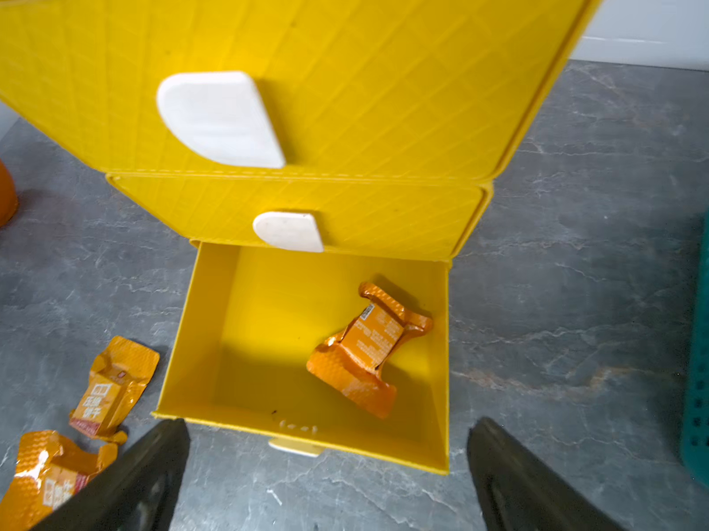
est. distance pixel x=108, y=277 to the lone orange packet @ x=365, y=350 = 284 millimetres
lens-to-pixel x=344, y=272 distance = 267 millimetres
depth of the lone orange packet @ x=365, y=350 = 227 millimetres
